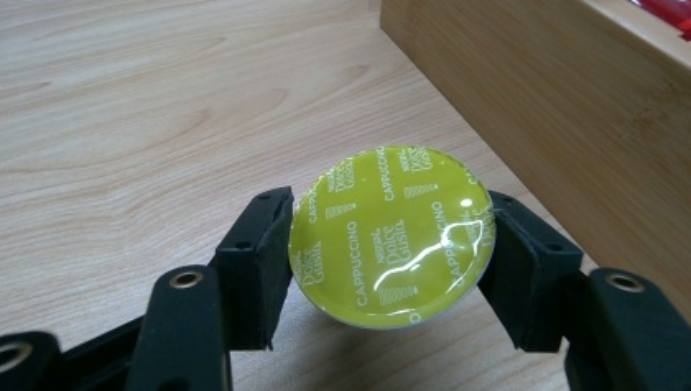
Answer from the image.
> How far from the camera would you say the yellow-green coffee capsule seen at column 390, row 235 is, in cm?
The depth is 7.6 cm.
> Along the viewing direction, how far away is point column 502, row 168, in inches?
6.7 in.
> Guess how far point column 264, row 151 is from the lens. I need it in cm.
Looks like 17.2 cm.
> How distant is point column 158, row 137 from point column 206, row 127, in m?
0.023 m
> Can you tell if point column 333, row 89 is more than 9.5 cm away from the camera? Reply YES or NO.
YES
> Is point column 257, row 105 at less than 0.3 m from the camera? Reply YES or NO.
YES
